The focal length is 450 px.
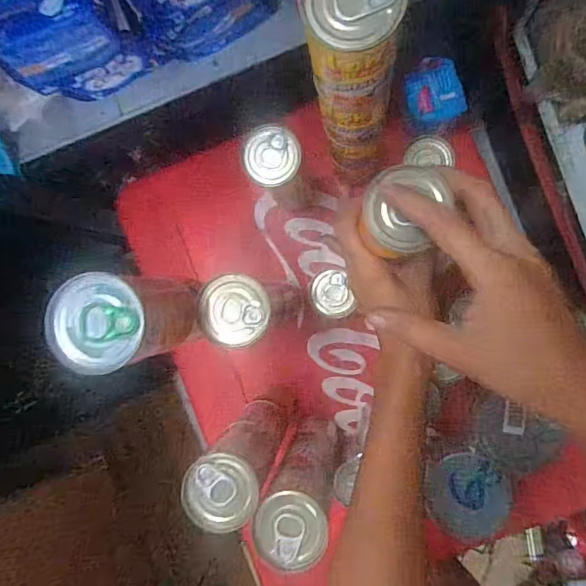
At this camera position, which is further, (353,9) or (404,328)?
(404,328)

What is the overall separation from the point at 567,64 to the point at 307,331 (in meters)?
0.427

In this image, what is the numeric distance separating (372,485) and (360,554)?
0.136 ft

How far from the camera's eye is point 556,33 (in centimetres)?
48.9

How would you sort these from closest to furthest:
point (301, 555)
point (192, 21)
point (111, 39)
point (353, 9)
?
point (353, 9) < point (301, 555) < point (111, 39) < point (192, 21)

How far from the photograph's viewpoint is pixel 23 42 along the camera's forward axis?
36.1cm

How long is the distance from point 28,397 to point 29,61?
0.398m

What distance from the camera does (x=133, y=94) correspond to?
1.629ft

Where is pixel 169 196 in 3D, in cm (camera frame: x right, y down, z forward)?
(-15.4, -12.2, 57.0)

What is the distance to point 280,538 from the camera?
31.6 centimetres

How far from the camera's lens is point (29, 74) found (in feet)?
1.305

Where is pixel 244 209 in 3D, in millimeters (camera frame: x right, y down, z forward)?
(-63, -109, 593)

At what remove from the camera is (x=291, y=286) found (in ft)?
1.842

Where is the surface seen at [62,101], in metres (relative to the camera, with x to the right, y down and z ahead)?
(-0.243, -0.202, 0.483)

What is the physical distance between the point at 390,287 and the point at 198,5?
0.316 metres

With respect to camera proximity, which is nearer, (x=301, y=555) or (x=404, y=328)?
(x=404, y=328)

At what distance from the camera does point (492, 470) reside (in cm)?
44.2

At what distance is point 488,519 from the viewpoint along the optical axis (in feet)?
1.462

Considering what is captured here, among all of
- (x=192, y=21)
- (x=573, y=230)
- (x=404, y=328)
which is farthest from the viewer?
(x=573, y=230)

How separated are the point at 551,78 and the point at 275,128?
1.165ft

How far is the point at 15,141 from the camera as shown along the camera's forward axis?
0.503m

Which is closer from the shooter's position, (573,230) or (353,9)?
(353,9)

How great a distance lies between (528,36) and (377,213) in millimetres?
421
